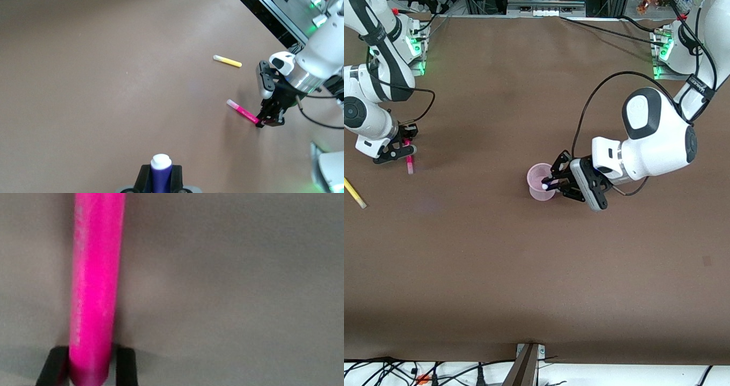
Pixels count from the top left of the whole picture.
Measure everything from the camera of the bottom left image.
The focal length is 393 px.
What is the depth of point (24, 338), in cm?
15.6
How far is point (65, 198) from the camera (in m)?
0.130
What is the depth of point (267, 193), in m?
0.125
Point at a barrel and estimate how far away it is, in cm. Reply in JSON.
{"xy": [100, 242], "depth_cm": 12.0}
